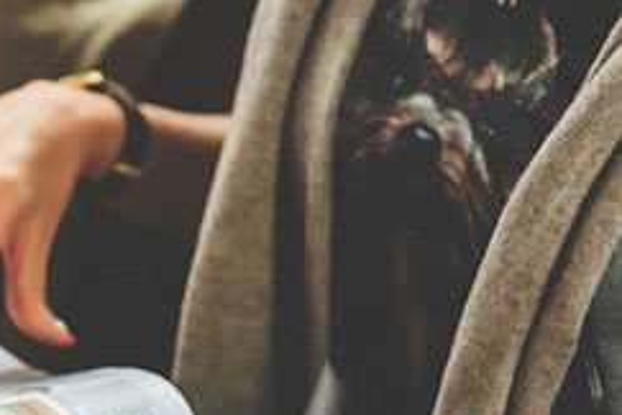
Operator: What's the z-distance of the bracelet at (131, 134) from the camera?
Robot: 1.013 meters
